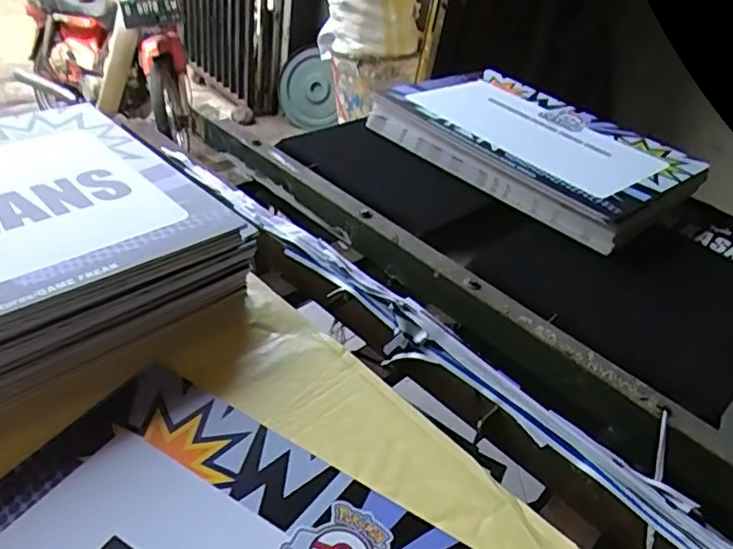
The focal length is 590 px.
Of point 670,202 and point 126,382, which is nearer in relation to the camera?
point 126,382

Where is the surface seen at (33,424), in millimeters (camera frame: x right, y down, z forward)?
(-343, 155, 606)

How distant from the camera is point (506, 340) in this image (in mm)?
773

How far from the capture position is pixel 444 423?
0.774 m

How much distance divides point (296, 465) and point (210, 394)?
0.127m

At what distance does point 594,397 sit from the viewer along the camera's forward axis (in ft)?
2.344

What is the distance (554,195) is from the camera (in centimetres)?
104.1

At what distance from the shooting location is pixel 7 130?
808 millimetres

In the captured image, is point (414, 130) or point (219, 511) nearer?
point (219, 511)

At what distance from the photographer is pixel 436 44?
6.538ft

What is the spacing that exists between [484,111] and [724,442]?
2.762 feet

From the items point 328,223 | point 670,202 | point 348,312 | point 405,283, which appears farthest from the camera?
point 670,202

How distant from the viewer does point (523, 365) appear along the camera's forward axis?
0.755 m

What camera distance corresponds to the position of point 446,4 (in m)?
1.896

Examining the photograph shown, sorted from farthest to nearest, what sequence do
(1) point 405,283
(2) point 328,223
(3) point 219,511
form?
1. (2) point 328,223
2. (1) point 405,283
3. (3) point 219,511

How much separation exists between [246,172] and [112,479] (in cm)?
68.4

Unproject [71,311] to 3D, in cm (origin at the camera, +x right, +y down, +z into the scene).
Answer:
(-30.1, 3.8, 60.0)

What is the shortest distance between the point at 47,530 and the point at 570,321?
0.816 meters

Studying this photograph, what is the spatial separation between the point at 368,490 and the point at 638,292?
65.1cm

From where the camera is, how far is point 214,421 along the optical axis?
0.613 meters

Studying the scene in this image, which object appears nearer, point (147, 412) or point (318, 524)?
point (318, 524)

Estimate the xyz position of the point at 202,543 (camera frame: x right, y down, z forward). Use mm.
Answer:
(-144, 236, 515)

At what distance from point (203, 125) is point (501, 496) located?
888 millimetres
